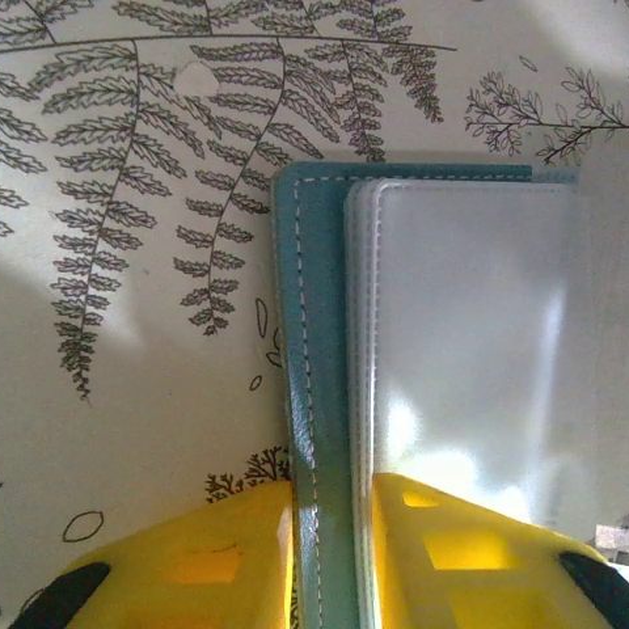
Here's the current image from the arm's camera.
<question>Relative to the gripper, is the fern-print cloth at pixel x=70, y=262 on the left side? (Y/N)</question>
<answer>Y</answer>
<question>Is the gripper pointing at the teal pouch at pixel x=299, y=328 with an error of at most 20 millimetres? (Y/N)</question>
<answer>N</answer>
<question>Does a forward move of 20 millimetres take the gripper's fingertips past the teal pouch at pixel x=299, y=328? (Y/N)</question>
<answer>Y</answer>
